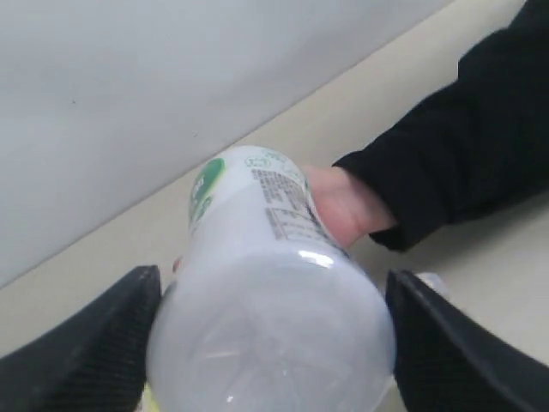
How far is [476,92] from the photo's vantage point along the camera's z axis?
32.5 cm

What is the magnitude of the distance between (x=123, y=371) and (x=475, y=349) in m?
0.072

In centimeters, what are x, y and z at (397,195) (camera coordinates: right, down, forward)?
(9.1, 0.6, 30.8)

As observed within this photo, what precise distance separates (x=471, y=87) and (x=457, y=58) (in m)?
0.259

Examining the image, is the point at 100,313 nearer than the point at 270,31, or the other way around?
the point at 100,313

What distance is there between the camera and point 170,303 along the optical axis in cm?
9.2

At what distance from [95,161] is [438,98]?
0.388 metres

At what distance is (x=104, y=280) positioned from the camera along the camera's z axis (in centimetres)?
51.4

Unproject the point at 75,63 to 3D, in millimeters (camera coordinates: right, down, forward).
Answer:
(-201, -126, 434)

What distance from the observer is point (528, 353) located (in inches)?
13.21

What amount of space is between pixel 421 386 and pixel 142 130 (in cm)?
47.5

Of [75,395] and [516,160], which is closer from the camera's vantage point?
[75,395]

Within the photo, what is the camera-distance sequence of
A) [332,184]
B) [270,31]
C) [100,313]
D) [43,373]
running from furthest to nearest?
[270,31] → [332,184] → [100,313] → [43,373]

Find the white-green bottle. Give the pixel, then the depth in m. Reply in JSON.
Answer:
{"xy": [266, 293], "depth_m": 0.089}

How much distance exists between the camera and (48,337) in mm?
79

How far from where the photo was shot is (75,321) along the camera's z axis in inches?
3.37

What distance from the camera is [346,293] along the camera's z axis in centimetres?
9.1

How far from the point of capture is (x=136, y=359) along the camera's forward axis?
101 millimetres
